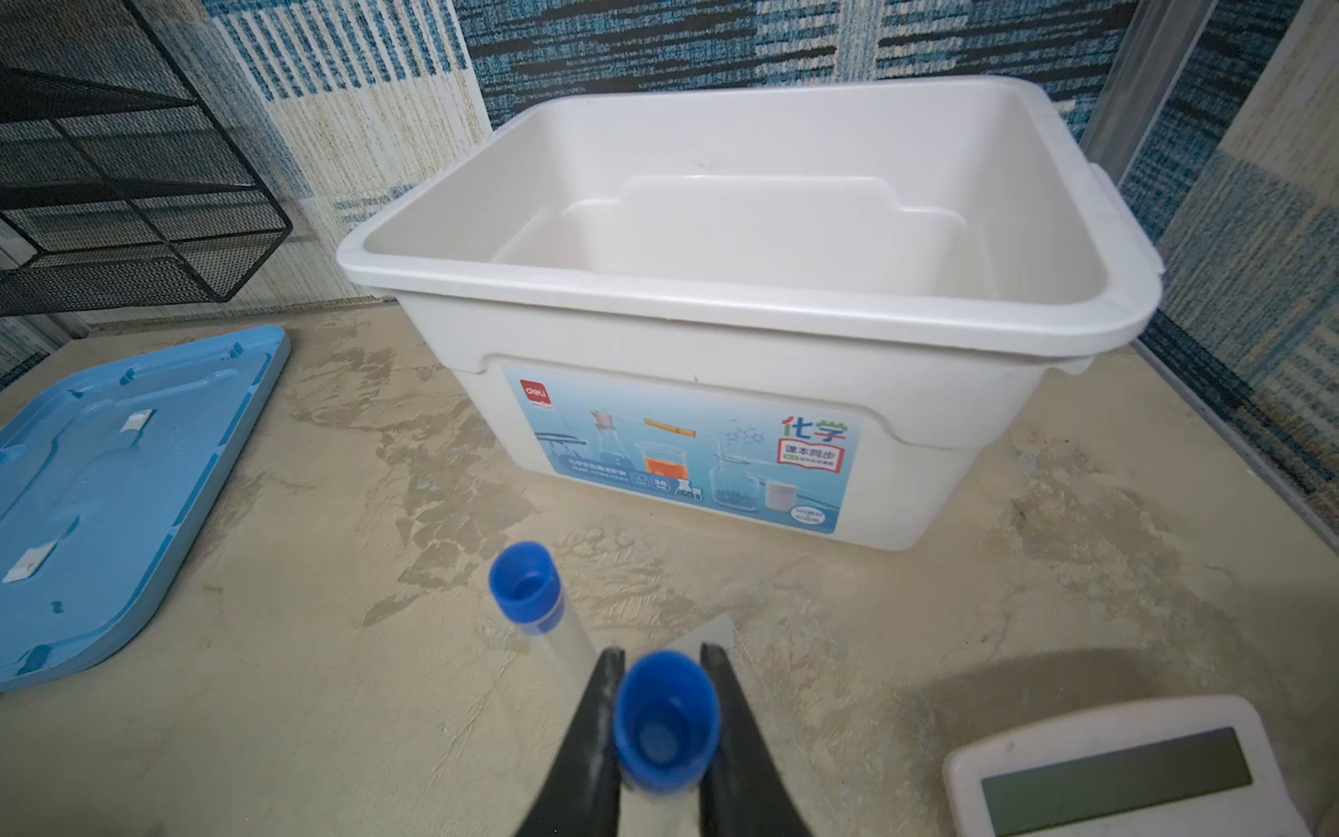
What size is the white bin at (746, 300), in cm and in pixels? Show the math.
Physical size ≈ 29.0 cm
Edges: (425, 338), (1157, 302)
Apparent size = sqrt((1157 - 425)^2 + (338 - 302)^2) = 733 px
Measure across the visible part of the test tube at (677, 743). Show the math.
Physical size ≈ 1.5 cm
Edges: (614, 743), (717, 743)
Apparent size = 717 - 614 = 103 px
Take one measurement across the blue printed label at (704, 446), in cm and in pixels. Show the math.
Physical size ≈ 17.9 cm
Edges: (524, 413), (849, 474)
Apparent size = sqrt((849 - 524)^2 + (474 - 413)^2) = 331 px
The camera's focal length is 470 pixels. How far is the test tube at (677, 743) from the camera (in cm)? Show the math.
Distance from the camera = focal length * physical size / apparent size = 470 * 1.5 / 103 = 6.8 cm
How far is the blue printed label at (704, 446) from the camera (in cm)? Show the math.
Distance from the camera = focal length * physical size / apparent size = 470 * 17.9 / 331 = 25.4 cm
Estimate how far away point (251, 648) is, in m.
0.28
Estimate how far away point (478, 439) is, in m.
0.38
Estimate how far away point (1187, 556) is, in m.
0.25
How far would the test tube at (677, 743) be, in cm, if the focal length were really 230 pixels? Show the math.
Distance from the camera = focal length * physical size / apparent size = 230 * 1.5 / 103 = 3.3 cm
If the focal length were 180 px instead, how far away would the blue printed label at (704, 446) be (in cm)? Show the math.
Distance from the camera = focal length * physical size / apparent size = 180 * 17.9 / 331 = 9.7 cm
